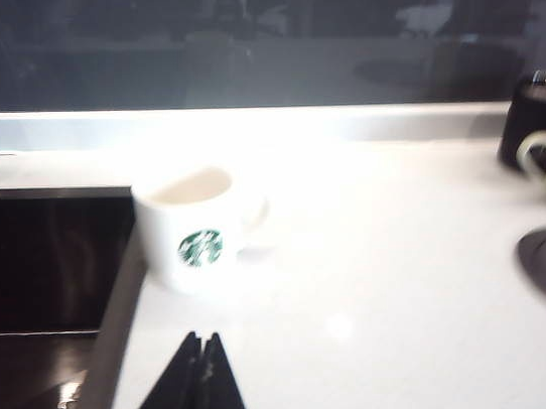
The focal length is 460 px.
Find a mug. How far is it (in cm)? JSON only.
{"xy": [192, 224], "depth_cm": 35.4}
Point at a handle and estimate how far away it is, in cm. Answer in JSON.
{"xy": [541, 138], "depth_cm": 49.3}
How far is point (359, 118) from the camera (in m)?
0.63
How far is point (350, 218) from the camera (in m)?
0.49
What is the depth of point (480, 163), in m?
0.59
